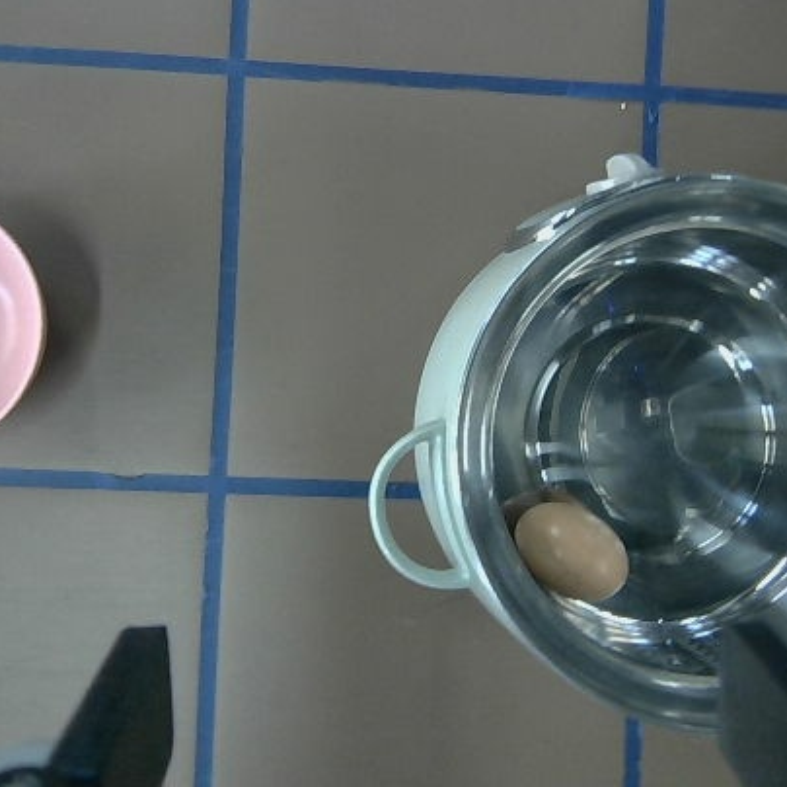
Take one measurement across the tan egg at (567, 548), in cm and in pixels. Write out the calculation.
Real size ≈ 5.6 cm
Edges: (528, 509), (612, 593)
Size in pixels = √((612 − 528)² + (593 − 509)²) = 119 px
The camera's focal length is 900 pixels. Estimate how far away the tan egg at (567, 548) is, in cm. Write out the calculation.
Depth = focal length × real size ÷ size in pixels = 900 × 5.6 ÷ 119 = 42.4 cm
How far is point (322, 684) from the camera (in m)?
0.500
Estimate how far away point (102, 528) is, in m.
0.498
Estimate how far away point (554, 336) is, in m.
0.477
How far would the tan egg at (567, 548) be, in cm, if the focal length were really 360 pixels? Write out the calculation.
Depth = focal length × real size ÷ size in pixels = 360 × 5.6 ÷ 119 = 16.9 cm
